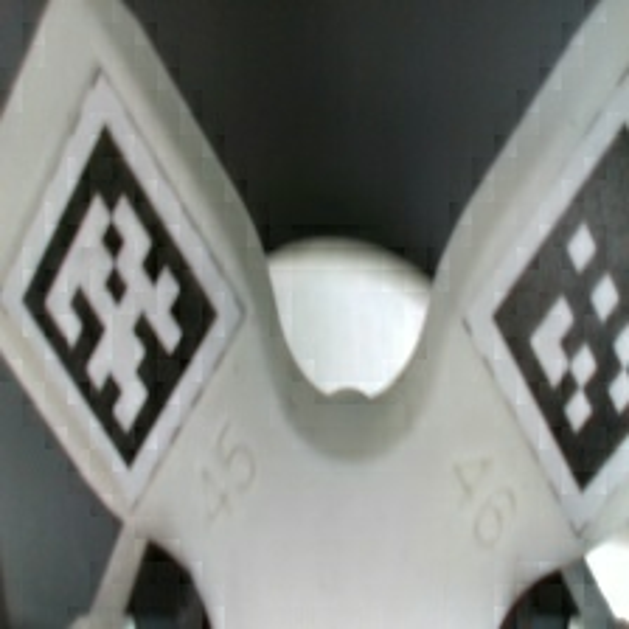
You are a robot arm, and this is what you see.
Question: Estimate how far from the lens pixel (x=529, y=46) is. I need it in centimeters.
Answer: 17.2 centimeters.

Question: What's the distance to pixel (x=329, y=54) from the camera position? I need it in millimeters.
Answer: 187 millimeters.

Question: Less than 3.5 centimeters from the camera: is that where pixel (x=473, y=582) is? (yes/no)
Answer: No.

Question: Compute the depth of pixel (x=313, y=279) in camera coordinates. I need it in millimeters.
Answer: 204 millimeters.

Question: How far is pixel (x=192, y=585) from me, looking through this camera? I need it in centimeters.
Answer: 7.3 centimeters.

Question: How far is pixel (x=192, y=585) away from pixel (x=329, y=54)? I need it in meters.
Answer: 0.145 meters.

